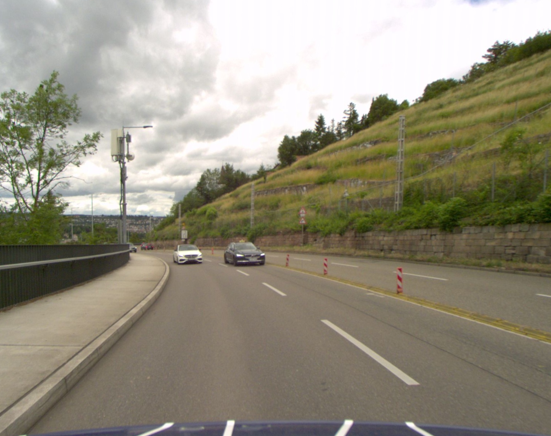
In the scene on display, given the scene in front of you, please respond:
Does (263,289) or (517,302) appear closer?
(517,302)

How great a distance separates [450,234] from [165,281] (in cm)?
1341

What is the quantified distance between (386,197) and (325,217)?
20.8 feet

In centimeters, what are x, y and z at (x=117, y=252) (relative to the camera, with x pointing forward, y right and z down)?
(1686, -814, 176)

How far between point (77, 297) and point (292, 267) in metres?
12.2

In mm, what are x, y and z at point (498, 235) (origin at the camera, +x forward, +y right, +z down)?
(15222, 8745, 784)

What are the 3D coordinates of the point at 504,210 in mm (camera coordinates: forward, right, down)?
(14174, 8309, -212)

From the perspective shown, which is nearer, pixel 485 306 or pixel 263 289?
pixel 485 306

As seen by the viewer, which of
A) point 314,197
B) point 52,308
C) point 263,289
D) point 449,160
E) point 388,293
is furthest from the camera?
point 314,197

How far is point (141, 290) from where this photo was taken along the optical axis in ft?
34.6

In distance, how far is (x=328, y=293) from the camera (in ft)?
33.7

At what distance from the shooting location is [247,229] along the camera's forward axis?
4776 centimetres

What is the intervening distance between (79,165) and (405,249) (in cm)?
1718

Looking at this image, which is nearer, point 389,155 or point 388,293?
point 388,293

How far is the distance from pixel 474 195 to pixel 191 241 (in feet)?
179

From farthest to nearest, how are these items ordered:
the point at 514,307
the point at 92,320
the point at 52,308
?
the point at 514,307
the point at 52,308
the point at 92,320

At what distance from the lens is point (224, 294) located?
401 inches

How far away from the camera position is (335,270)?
1719 cm

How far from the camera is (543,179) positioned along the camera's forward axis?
16564 mm

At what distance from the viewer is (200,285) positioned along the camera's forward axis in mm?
12830

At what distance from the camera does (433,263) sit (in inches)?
695

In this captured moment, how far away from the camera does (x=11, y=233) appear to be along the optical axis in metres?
8.62

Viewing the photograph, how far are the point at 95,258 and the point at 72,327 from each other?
6.95 m
